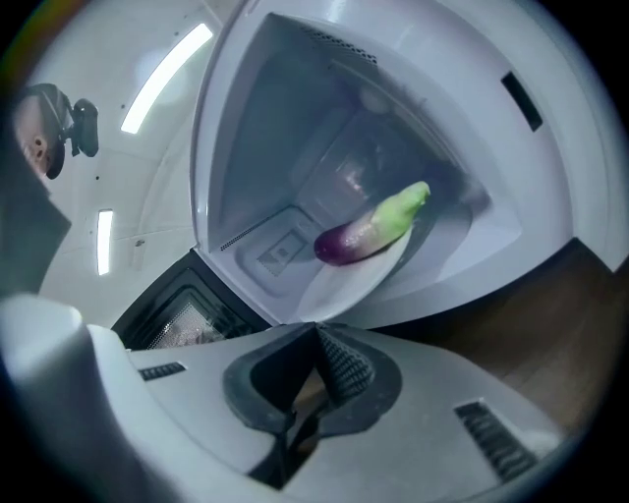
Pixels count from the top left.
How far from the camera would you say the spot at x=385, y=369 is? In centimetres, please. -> 5.1 centimetres.
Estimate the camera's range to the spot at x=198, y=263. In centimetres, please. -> 20.2 centimetres.
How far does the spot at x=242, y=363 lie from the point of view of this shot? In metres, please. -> 0.052 metres.
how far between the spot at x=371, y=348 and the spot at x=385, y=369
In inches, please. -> 0.7 inches.
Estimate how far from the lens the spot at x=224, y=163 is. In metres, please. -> 0.108 metres.
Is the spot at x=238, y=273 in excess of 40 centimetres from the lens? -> No.
